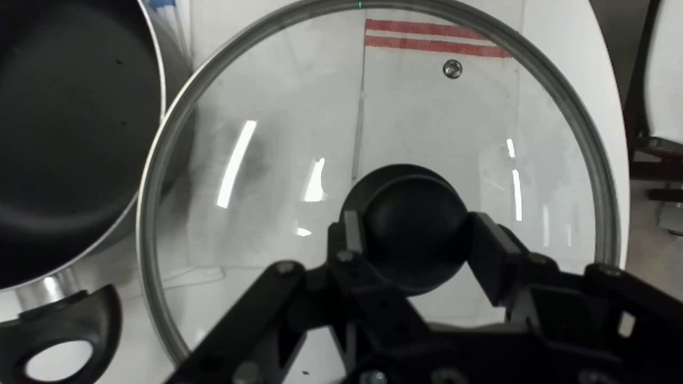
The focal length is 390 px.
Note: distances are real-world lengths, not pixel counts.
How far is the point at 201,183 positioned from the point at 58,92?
0.449 feet

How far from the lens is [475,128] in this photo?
0.361m

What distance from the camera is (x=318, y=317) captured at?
4.62 inches

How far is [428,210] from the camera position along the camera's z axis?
0.163 m

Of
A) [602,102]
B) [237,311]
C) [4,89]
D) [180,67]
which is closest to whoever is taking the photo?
[237,311]

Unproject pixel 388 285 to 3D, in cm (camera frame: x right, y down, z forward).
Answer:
(1.2, 2.5, 10.5)

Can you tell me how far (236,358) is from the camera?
3.33 inches

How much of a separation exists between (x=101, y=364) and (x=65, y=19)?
27.2cm

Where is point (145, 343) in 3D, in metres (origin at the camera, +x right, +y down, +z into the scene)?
(-0.174, 0.132, 0.346)

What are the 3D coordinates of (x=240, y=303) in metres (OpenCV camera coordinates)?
(-0.027, 0.029, 0.102)

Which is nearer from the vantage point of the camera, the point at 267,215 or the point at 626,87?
the point at 267,215

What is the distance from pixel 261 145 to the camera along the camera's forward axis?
0.341m

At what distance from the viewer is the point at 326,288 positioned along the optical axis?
0.118 m

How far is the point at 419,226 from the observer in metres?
0.162

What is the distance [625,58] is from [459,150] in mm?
1182

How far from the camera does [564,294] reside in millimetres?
102

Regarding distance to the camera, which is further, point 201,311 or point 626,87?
point 626,87

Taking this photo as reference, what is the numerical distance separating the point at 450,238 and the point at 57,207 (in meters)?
0.329

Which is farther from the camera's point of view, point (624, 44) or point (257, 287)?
point (624, 44)

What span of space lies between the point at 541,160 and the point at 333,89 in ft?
0.687

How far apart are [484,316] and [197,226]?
0.921 feet

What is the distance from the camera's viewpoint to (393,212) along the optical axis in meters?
0.162

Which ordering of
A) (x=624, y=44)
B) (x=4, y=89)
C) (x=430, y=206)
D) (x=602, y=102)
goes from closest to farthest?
(x=430, y=206), (x=4, y=89), (x=602, y=102), (x=624, y=44)
